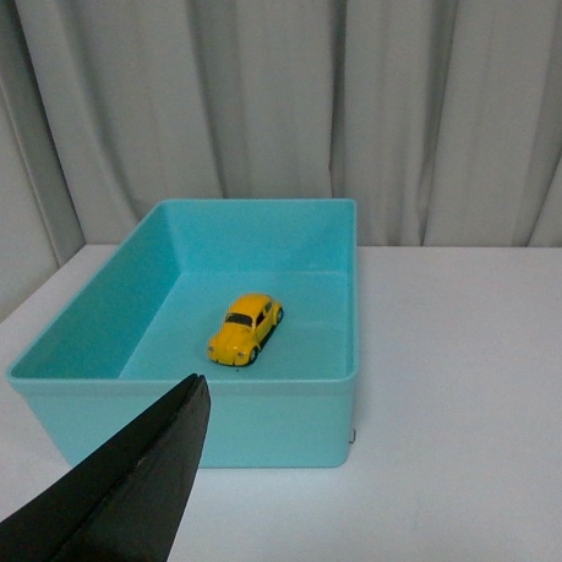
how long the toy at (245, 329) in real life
Roughly 8.1 cm

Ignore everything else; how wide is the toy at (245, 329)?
Roughly 4.5 cm

